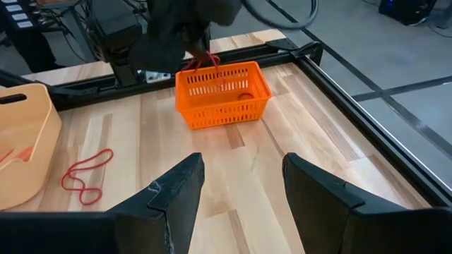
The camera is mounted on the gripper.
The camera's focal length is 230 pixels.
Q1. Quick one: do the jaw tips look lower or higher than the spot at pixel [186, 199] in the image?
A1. higher

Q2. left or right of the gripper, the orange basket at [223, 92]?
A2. left

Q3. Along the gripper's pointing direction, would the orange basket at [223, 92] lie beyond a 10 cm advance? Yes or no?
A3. yes

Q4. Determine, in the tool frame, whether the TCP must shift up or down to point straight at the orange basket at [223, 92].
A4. down

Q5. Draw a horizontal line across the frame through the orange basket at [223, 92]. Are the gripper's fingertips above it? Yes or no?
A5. no

